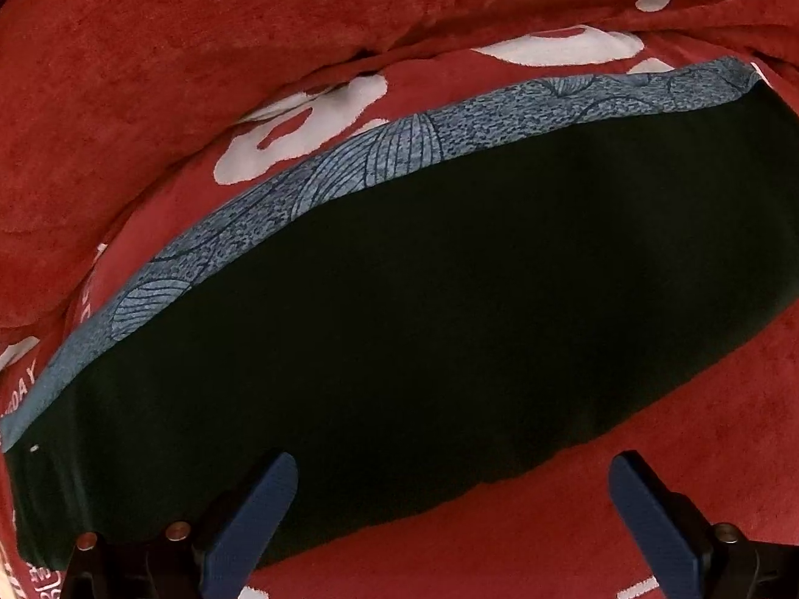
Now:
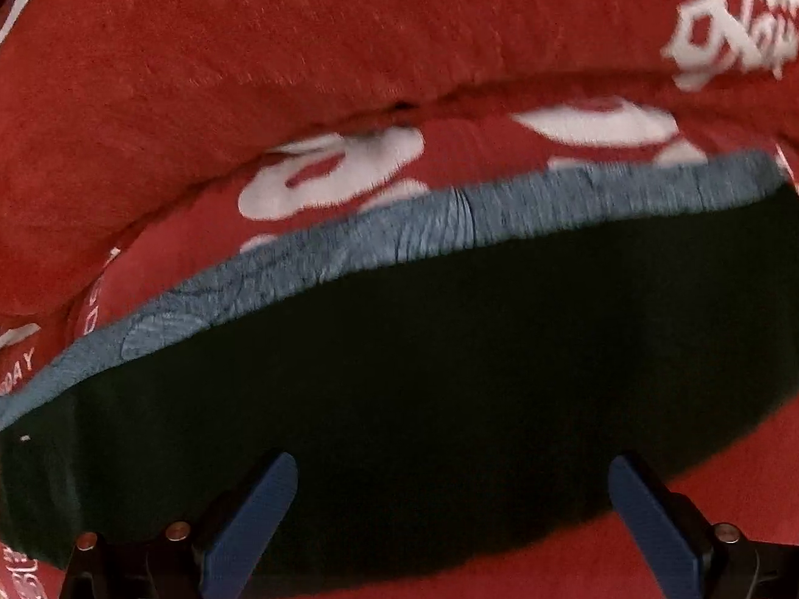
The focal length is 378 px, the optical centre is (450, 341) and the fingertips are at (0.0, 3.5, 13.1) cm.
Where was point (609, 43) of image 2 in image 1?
out of view
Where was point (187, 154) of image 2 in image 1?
[161, 132]
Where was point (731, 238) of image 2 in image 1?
[712, 135]
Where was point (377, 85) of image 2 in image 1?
[334, 34]
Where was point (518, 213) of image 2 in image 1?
[483, 125]
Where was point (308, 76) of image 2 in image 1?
[267, 37]
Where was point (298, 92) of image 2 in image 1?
[259, 53]
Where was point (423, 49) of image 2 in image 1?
out of view
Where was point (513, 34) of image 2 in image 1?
out of view
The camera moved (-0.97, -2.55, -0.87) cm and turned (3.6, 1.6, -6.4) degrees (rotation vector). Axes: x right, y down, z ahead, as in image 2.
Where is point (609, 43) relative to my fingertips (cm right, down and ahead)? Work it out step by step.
Same point in image 1: out of view, so can't triangulate
Estimated depth ~ 14.6 cm
Right of the camera ~ 8.8 cm
Down from the camera ~ -16.6 cm
From the fingertips = (right, down, depth) - fingertips = (8.8, -16.6, 14.6) - (0.0, 3.5, 13.1) = (8.8, -20.1, 1.5) cm
Between the fingers? no
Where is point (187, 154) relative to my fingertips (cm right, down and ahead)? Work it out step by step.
Same point in image 1: (161, 132)
Lens distortion: too large to triangulate
Estimated depth ~ 16.3 cm
Right of the camera ~ -15.7 cm
Down from the camera ~ -11.2 cm
From the fingertips = (right, down, depth) - fingertips = (-15.7, -11.2, 16.3) - (0.0, 3.5, 13.1) = (-15.7, -14.7, 3.2) cm
Between the fingers? no
